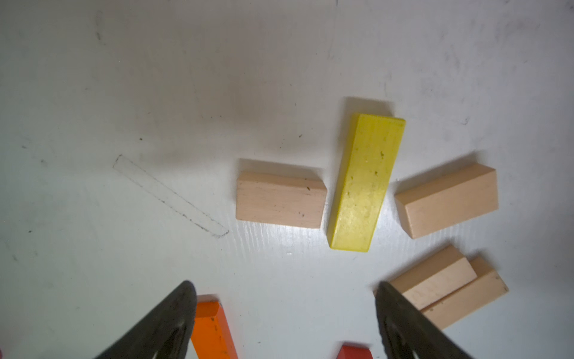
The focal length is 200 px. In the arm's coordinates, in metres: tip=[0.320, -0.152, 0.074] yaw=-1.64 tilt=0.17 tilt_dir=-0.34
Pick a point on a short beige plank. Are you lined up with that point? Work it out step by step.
Short beige plank: pixel (281, 201)
Spot straight below the gripper: (281, 223)
Gap right in the image ≈ -0.001 m
Gap up in the image ≈ 0.023 m
Image right, in the arm's axes = (cos(yaw), sin(yaw)) = (cos(-1.64), sin(-1.64)) = (-0.069, -0.998)
Image up, in the arm's axes = (-sin(yaw), cos(yaw)) = (0.998, -0.069)
Move = gap right × image right + gap up × image up = -0.001 × (-0.069, -0.998) + 0.023 × (0.998, -0.069) = (0.023, -0.001) m
New position = tip + move = (0.320, -0.152) + (0.023, -0.001) = (0.343, -0.153) m
Distance to move = √(0.023² + (-0.001)²) = 0.023 m
Lined up (within 0.02 m)? 0.023 ≥ 0.02, so no
